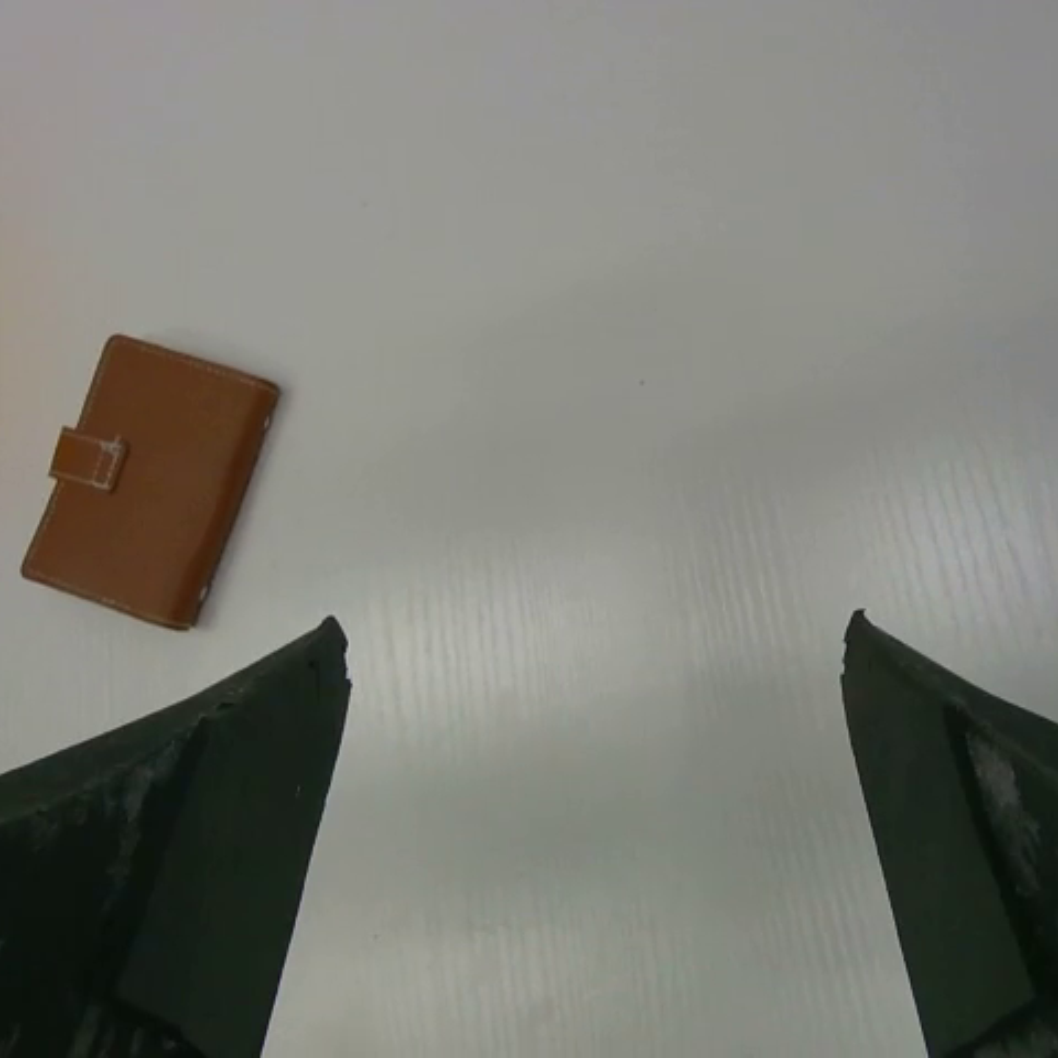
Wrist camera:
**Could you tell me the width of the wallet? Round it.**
8 cm

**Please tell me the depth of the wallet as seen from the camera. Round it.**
33 cm

